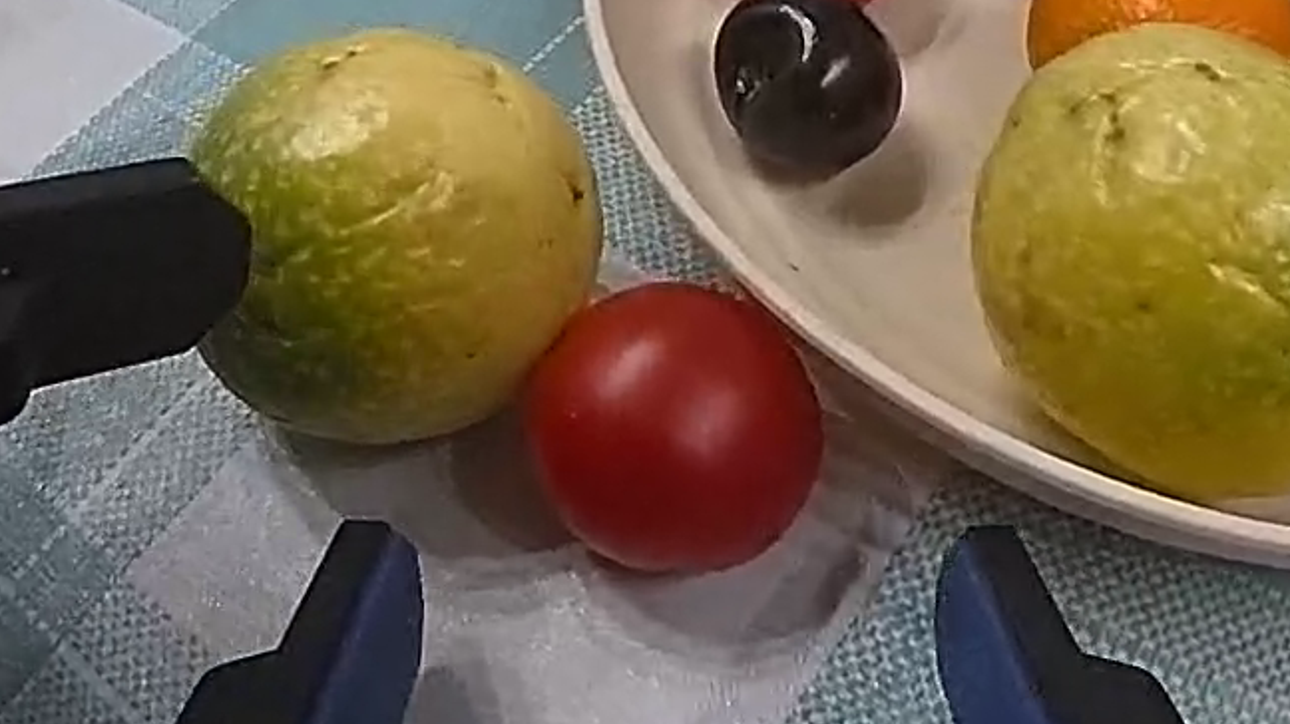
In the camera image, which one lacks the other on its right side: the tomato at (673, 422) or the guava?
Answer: The tomato.
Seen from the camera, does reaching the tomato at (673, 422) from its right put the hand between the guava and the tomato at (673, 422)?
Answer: No.
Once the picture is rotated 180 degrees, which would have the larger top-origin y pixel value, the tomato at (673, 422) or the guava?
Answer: The guava.
